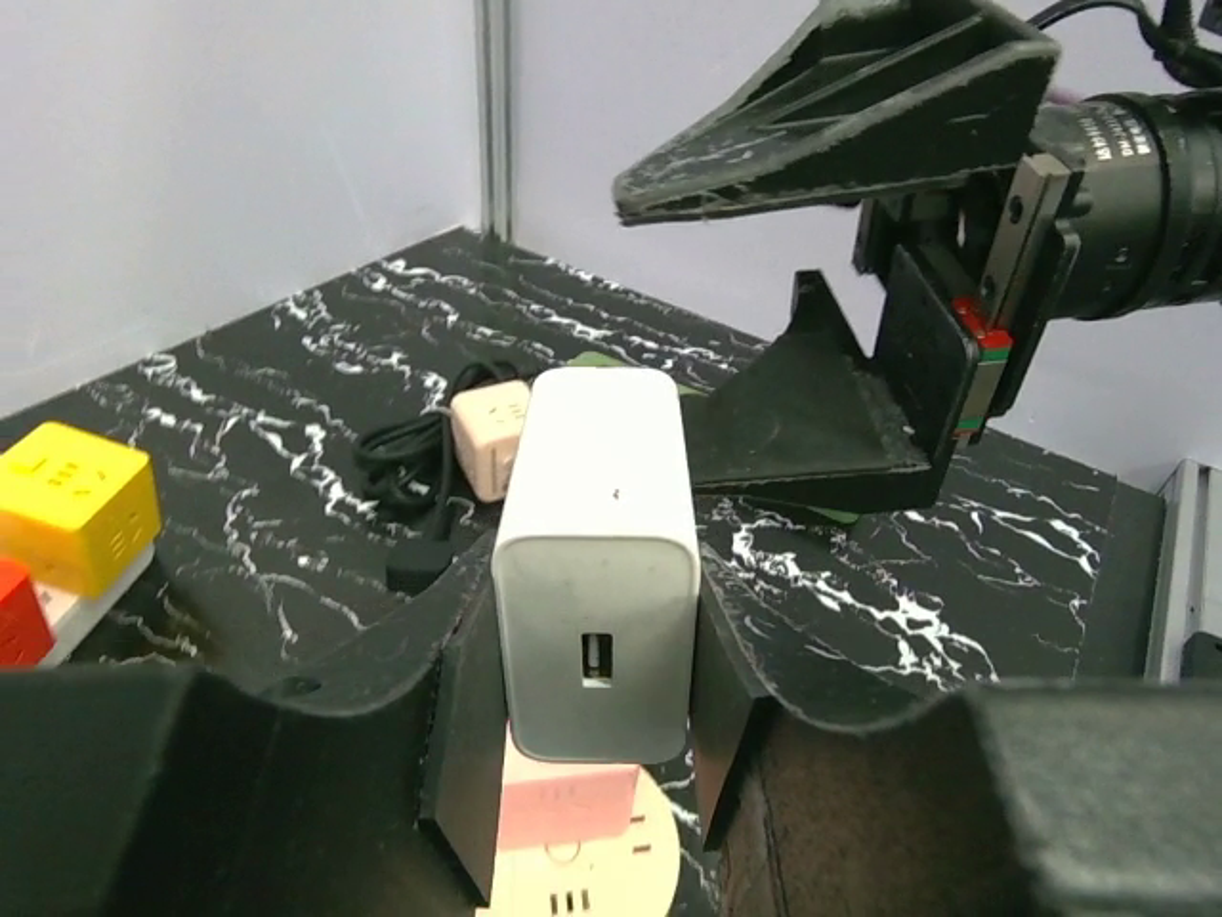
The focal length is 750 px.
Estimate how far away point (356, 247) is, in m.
0.753
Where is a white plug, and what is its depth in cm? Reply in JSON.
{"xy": [596, 554], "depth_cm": 10.7}
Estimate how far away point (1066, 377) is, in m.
0.626
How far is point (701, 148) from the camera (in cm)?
14.9
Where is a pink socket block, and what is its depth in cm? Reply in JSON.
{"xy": [554, 803], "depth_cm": 29.2}
